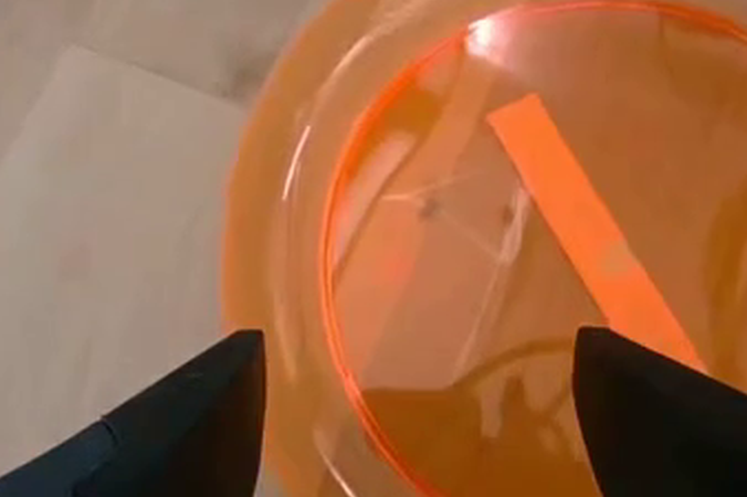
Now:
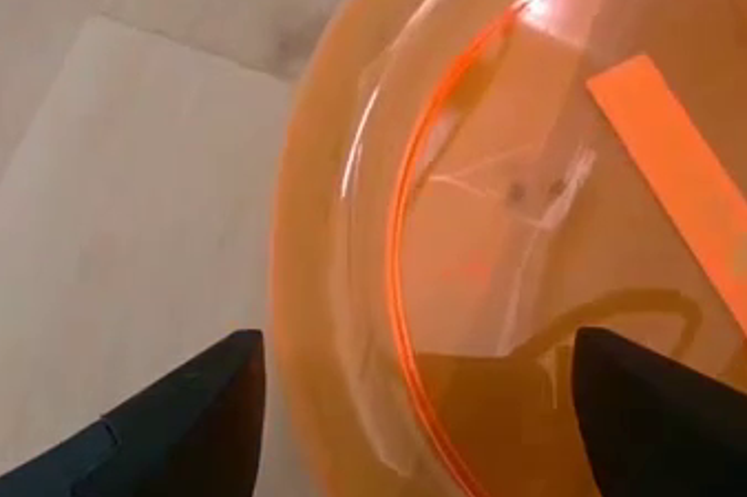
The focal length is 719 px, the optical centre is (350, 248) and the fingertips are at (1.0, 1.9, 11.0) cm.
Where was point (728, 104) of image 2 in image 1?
[602, 140]
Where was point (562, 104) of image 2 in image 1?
[468, 139]
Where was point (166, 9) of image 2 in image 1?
[137, 42]
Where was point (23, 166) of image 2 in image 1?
[6, 178]
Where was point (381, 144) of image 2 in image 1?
[314, 170]
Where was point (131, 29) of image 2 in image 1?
[105, 58]
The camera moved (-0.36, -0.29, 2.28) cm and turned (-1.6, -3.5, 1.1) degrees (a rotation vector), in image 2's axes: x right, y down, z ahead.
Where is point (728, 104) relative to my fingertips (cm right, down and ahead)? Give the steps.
Match in image 1: (602, 140)
Lens distortion: small
Without the rotation = (602, 140) rotated by (1.6, 3.5, -1.1) degrees = (651, 111)
Parallax in x = 651 − 728 = -77 px
Pixels from centre = 651 − 350 = 301 px
Depth = (focal length × move right − pixels from centre × move ahead) ÷ parallax = (719 × (-0.36) − 301 × 2.28) ÷ (-77) = (-258.84 − 686.28) ÷ (-77) = -945.12 ÷ (-77) = 12.3 cm
Right of the camera = (x − centre x) × depth ÷ focal length = (728 − 350) × 12.3 ÷ 719 = 6.5 cm
Down from the camera = (y − centre y) × depth ÷ focal length = (104 − 248) × 12.3 ÷ 719 = -2.5 cm
Offset = (right, down, depth) − fingertips = (6.5, -2.5, 12.3) − (1.0, 1.9, 11.0) = (5.5, -4.4, 1.3) cm
Between the fingers? no
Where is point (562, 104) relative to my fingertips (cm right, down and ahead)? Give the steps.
Match in image 1: (468, 139)
Lens distortion: small
Without the rotation = (468, 139) rotated by (1.6, 3.5, -1.1) degrees = (512, 114)
Parallax in x = 512 − 562 = -50 px
Pixels from centre = 512 − 350 = 162 px
Depth = (focal length × move right − pixels from centre × move ahead) ÷ parallax = (719 × (-0.36) − 162 × 2.28) ÷ (-50) = (-258.84 − 369.36) ÷ (-50) = -628.2 ÷ (-50) = 12.6 cm
Right of the camera = (x − centre x) × depth ÷ focal length = (562 − 350) × 12.6 ÷ 719 = 3.7 cm
Down from the camera = (y − centre y) × depth ÷ focal length = (104 − 248) × 12.6 ÷ 719 = -2.5 cm
Offset = (right, down, depth) − fingertips = (3.7, -2.5, 12.6) − (1.0, 1.9, 11.0) = (2.7, -4.4, 1.6) cm
Between the fingers? no
